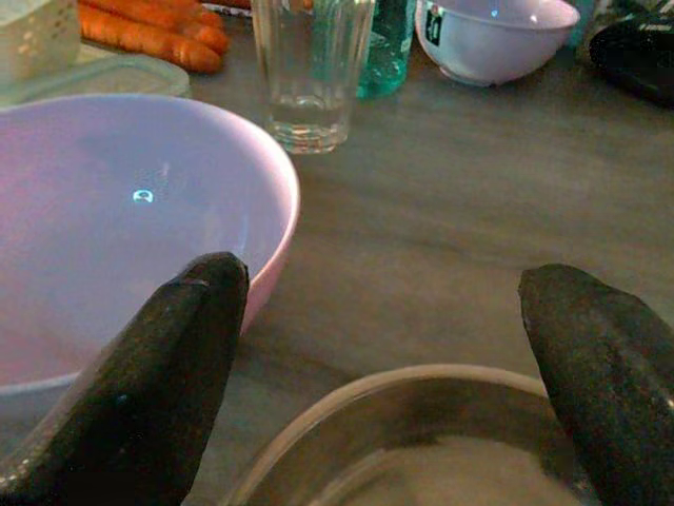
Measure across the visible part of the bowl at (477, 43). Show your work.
Actual size ≈ 11.0 cm
Opposite edges: (420, 43), (562, 43)
Size in the image = 562 − 420 = 142 px
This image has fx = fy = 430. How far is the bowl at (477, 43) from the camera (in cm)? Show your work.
Depth = focal length × actual size ÷ size in the image = 430 × 11.0 ÷ 142 = 33.3 cm
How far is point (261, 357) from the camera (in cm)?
16.0
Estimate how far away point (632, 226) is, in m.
0.241
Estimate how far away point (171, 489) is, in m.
0.064
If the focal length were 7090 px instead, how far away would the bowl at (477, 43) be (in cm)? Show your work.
Depth = focal length × actual size ÷ size in the image = 7090 × 11.0 ÷ 142 = 549.2 cm
